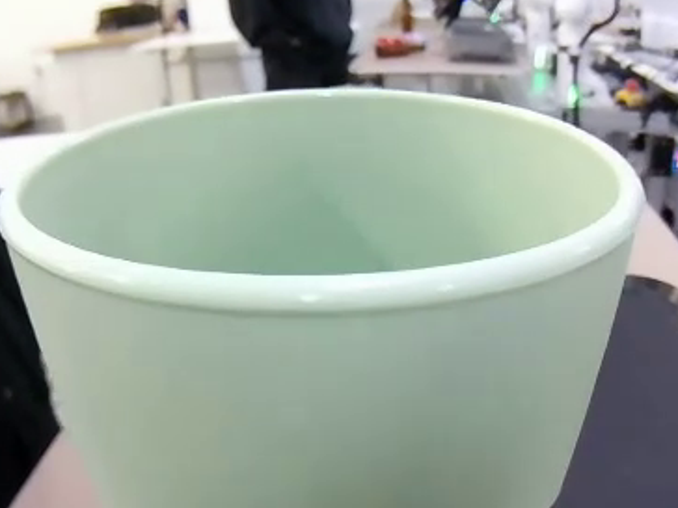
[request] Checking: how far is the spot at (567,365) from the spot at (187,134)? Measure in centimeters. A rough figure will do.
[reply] approx. 7 centimeters
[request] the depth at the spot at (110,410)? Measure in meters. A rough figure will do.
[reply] approx. 0.06 meters
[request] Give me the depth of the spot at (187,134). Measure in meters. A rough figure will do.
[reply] approx. 0.10 meters
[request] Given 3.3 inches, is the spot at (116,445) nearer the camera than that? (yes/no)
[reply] yes
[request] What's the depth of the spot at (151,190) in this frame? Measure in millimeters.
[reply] approx. 101 millimeters
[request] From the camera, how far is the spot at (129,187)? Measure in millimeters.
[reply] approx. 97 millimeters
